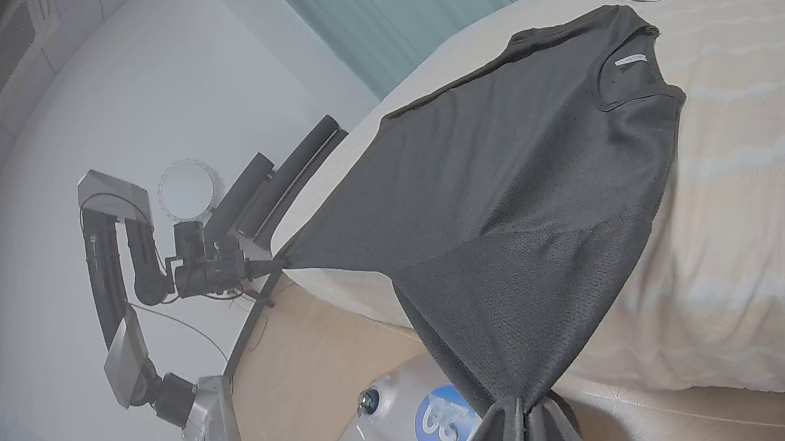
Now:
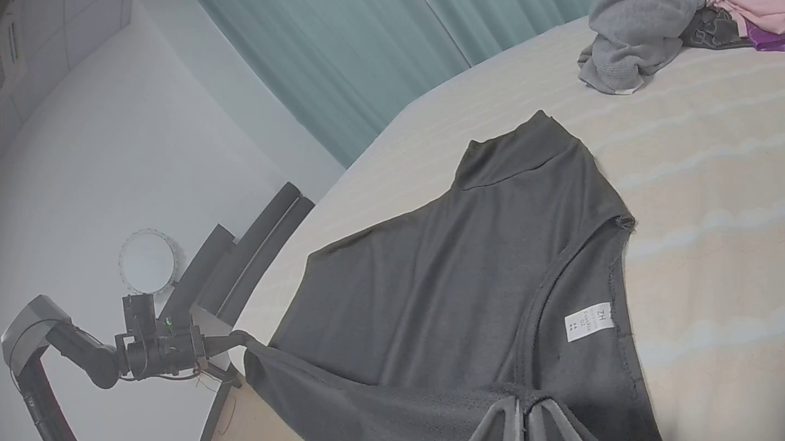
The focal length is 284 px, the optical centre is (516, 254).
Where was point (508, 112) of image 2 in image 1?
[552, 20]
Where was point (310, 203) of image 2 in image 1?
[345, 133]
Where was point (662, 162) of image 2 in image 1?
[675, 30]
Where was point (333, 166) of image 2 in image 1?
[370, 99]
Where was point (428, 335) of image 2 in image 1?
[485, 140]
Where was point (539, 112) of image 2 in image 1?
[581, 13]
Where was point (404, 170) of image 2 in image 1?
[455, 71]
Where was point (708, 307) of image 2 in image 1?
[701, 87]
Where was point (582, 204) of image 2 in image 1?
[612, 51]
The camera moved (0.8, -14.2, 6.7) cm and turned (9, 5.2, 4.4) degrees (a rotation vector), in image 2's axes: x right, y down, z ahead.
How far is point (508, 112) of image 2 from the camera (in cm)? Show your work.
Same point in image 1: (552, 20)
Lens distortion: too large to triangulate
Estimated depth: about 48.7 cm
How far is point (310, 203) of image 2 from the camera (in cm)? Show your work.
Same point in image 1: (345, 133)
Lens distortion: too large to triangulate
Estimated depth: about 204.0 cm
